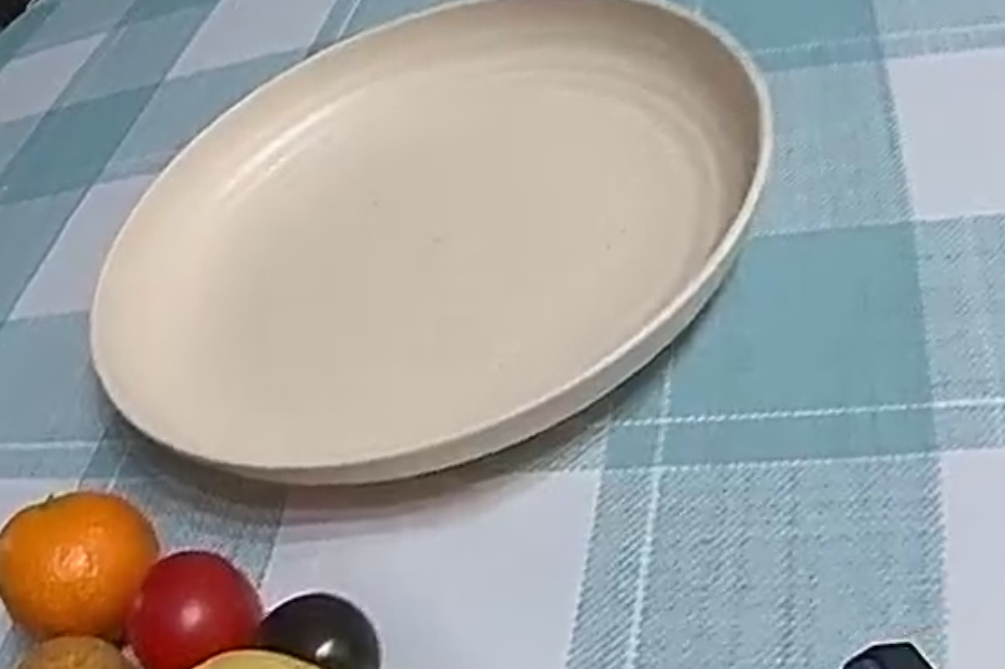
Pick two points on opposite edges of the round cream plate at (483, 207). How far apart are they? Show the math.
Real span: about 18.0 cm
Edge pixels: (112, 401), (759, 78)
Span in the image = sqrt((759 - 112)^2 + (401 - 78)^2) = 723 px
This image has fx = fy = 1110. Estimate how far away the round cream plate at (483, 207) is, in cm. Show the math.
Distance = focal length * real span / span in the image = 1110 * 18.0 / 723 = 27.6 cm
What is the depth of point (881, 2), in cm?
29.5
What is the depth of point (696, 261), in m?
0.246
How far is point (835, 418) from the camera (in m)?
0.208
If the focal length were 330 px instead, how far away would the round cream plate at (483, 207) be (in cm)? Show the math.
Distance = focal length * real span / span in the image = 330 * 18.0 / 723 = 8.2 cm
